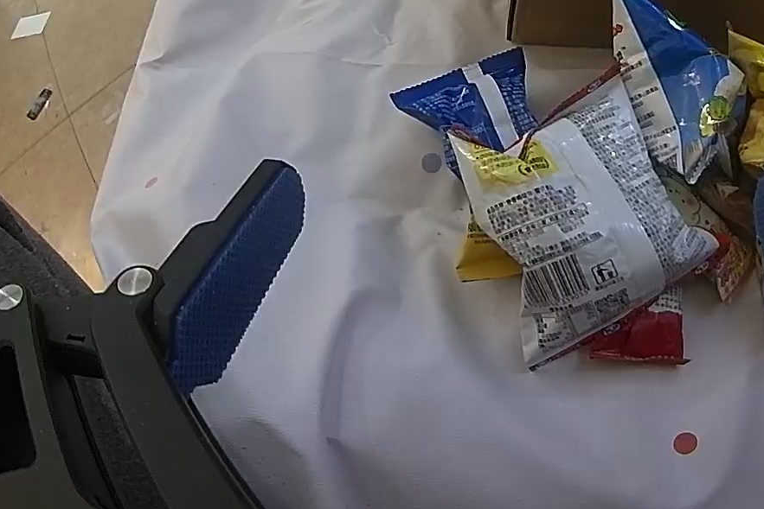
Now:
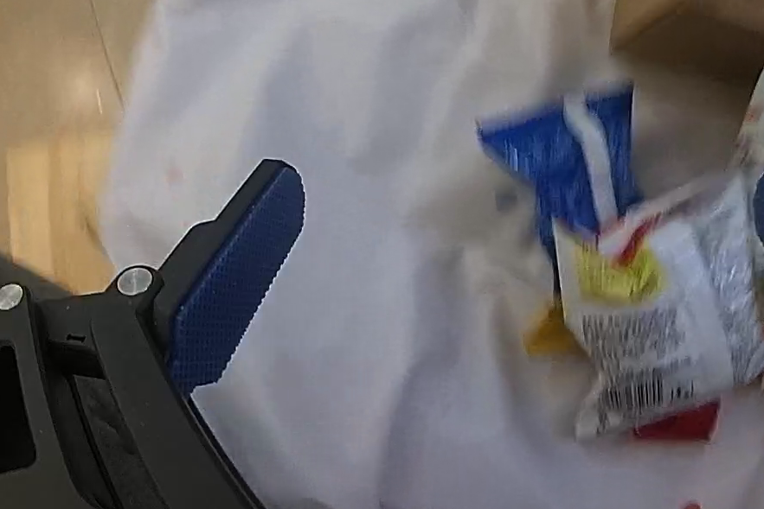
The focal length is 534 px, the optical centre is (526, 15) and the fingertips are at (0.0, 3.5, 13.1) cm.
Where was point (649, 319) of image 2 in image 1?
[545, 195]
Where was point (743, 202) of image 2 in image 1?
[628, 106]
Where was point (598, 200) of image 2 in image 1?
[500, 132]
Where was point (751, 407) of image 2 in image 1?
[719, 321]
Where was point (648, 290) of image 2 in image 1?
[537, 168]
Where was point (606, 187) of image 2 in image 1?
[507, 123]
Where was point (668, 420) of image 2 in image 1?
[621, 332]
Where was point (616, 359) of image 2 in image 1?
[523, 239]
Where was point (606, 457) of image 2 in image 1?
[570, 387]
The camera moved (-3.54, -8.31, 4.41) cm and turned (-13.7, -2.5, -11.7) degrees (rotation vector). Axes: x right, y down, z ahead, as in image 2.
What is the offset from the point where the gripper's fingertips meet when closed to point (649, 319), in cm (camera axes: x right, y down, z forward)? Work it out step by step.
Same point in image 1: (545, 195)
Lens distortion: too large to triangulate
Estimated depth ≈ 16.0 cm
Right of the camera ≈ 4.3 cm
Down from the camera ≈ 10.6 cm
Offset = (right, down, depth) - fingertips = (4.3, 10.6, 16.0) - (0.0, 3.5, 13.1) = (4.3, 7.1, 2.9) cm
Between the fingers? no
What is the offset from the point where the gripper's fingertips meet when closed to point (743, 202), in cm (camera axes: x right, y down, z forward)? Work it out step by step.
Same point in image 1: (628, 106)
Lens distortion: too large to triangulate
Estimated depth ≈ 19.6 cm
Right of the camera ≈ 8.9 cm
Down from the camera ≈ 7.7 cm
Offset = (right, down, depth) - fingertips = (8.9, 7.7, 19.6) - (0.0, 3.5, 13.1) = (8.9, 4.2, 6.5) cm
Between the fingers? no
